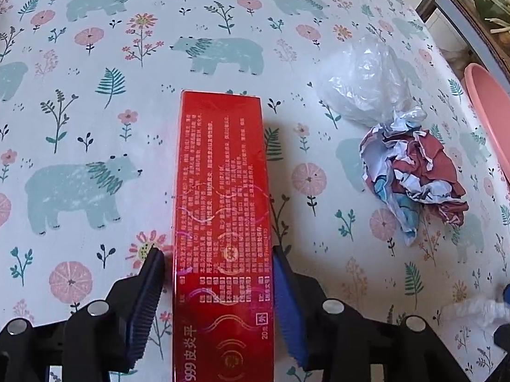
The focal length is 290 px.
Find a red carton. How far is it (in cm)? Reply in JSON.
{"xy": [223, 293], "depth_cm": 10.4}
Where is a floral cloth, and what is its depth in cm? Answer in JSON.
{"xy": [82, 62], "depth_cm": 16.5}
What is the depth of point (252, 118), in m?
0.136
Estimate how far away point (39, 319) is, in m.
0.106
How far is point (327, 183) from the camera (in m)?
0.160
